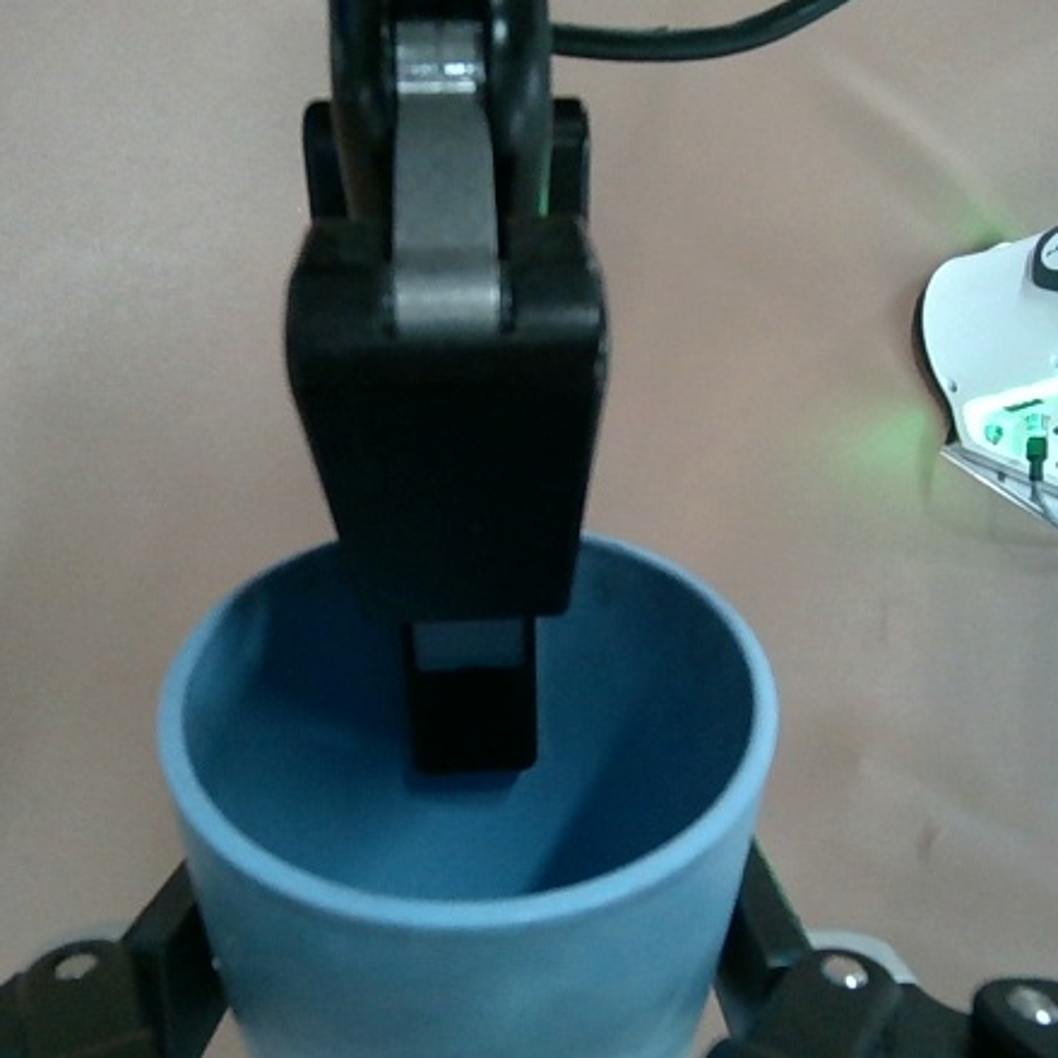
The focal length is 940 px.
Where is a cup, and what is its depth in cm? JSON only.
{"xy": [438, 941], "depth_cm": 8.4}
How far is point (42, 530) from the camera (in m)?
0.413
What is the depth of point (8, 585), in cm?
40.3
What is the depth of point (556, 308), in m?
0.091
